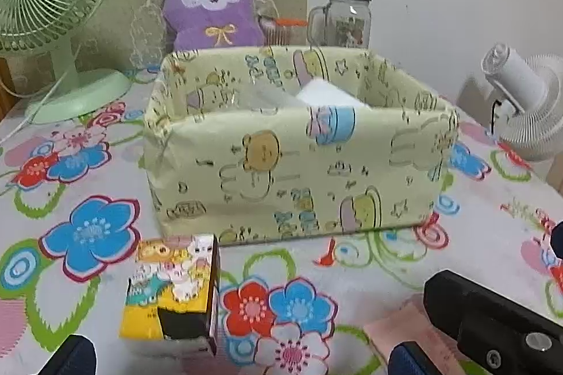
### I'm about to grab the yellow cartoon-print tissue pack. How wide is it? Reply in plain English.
I'd estimate 50 mm.

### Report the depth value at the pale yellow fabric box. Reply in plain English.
I'd estimate 188 mm.

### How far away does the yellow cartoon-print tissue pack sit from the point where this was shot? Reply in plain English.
Depth: 189 mm.

